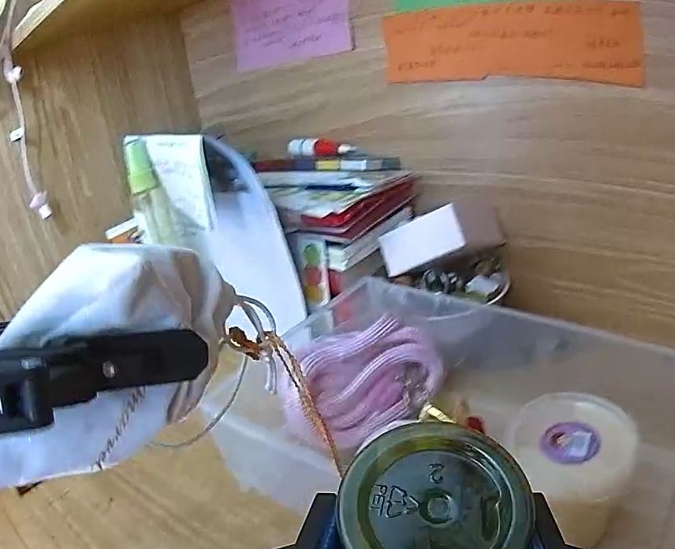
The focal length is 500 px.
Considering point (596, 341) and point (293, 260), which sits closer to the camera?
point (596, 341)

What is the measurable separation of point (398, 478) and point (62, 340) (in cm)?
11.6

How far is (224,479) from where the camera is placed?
0.323m

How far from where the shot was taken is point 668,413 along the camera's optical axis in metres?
0.244

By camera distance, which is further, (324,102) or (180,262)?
(324,102)

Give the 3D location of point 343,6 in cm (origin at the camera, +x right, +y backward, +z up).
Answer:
(-0.5, -40.7, 24.3)

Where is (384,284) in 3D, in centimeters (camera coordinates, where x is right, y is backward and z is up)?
(3.4, -36.4, -0.7)

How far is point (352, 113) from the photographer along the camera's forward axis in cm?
45.3

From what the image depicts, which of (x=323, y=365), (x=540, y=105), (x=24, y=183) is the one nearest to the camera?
(x=323, y=365)

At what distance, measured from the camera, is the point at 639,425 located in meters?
0.262

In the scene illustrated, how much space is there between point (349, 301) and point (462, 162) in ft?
0.510

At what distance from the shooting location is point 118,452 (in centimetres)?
16.4

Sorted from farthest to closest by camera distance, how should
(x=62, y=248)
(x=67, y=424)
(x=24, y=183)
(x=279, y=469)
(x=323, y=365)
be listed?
(x=62, y=248) > (x=24, y=183) > (x=323, y=365) > (x=279, y=469) > (x=67, y=424)

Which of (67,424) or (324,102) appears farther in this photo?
(324,102)

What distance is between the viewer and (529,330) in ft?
0.961

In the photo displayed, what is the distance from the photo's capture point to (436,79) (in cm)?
38.7

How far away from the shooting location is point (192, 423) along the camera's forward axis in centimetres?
39.0

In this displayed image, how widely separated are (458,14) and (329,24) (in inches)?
4.95

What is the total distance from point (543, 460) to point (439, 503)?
0.126 meters

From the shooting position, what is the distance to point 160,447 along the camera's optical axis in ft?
1.215

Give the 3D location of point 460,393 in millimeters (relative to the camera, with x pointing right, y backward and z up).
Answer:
(89, -348, -85)

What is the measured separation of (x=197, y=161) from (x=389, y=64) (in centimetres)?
19.1

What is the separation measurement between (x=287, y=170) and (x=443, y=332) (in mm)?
207
